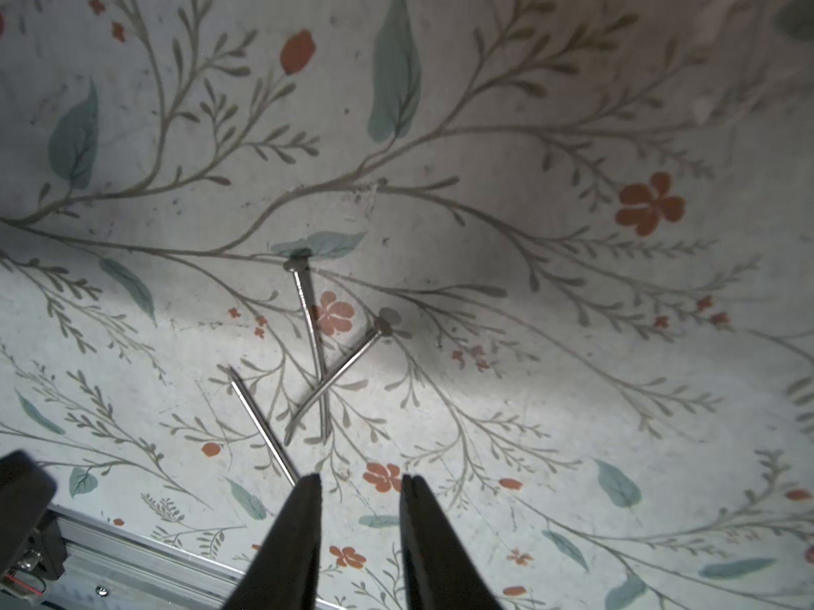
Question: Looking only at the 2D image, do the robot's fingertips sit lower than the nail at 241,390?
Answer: Yes.

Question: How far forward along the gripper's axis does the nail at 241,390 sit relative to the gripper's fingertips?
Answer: Approximately 3.9 centimetres.

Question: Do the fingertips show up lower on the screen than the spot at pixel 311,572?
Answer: No.

